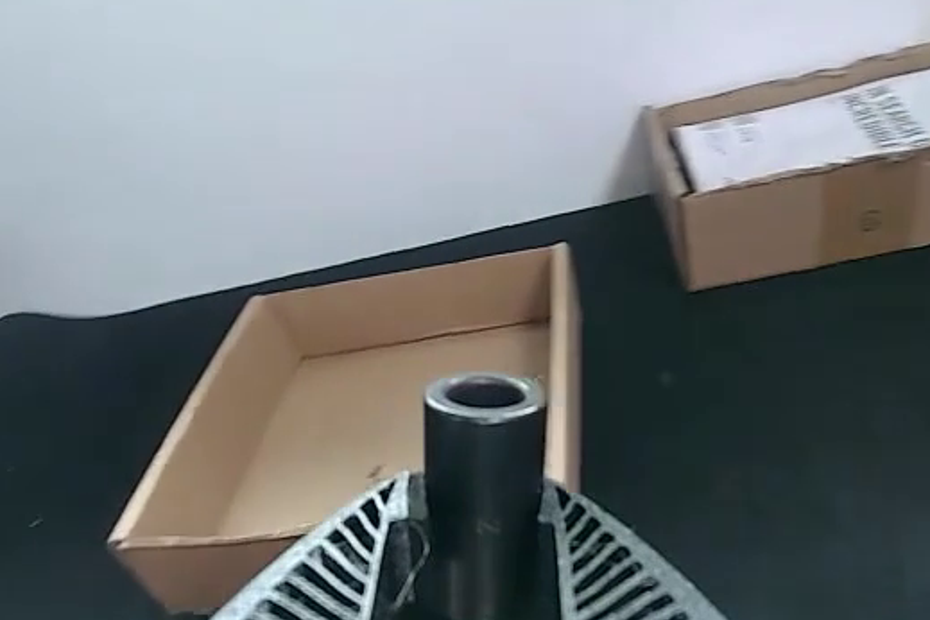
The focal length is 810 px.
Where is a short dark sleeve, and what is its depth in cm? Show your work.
Location: (484, 468)
Endpoints: (427, 496), (540, 501)
Size in the image = √((540 − 427)² + (501 − 496)²) = 113 px
Real size ≈ 1.8 cm
Distance = focal length × real size / size in the image = 810 × 1.8 / 113 = 12.9 cm
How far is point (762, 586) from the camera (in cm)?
26.0
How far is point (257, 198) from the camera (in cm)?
47.9
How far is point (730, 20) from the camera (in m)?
0.429
